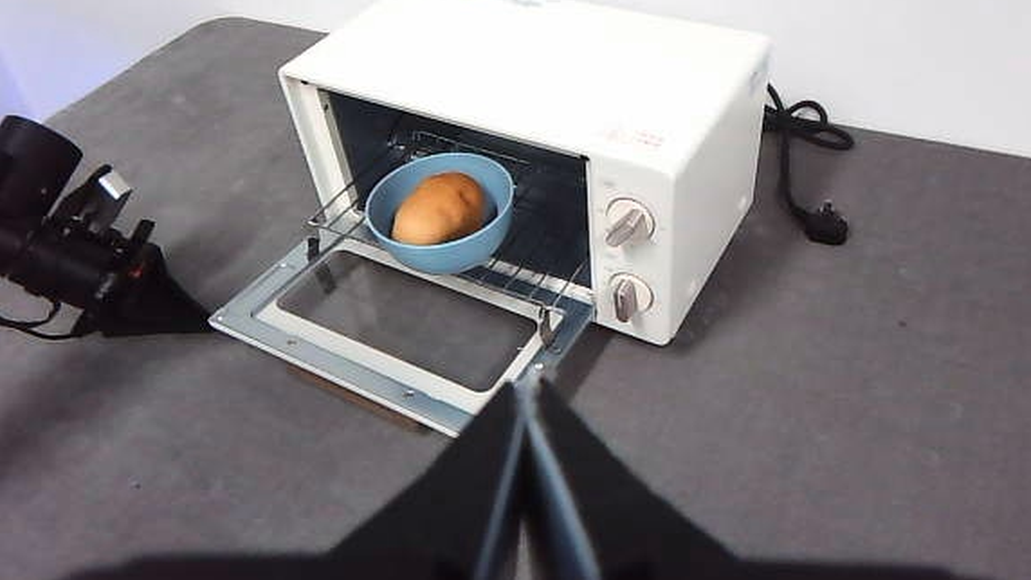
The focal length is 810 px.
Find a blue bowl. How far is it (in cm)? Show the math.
Pixel: (447, 258)
Opposite edges: (366, 213), (510, 213)
Apparent size = 510 - 366 = 144 px
True size ≈ 11.7 cm
Distance from the camera = focal length * true size / apparent size = 810 * 11.7 / 144 = 65.8 cm
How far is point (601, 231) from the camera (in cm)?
60.5
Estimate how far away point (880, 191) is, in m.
0.824
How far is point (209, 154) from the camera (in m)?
0.956
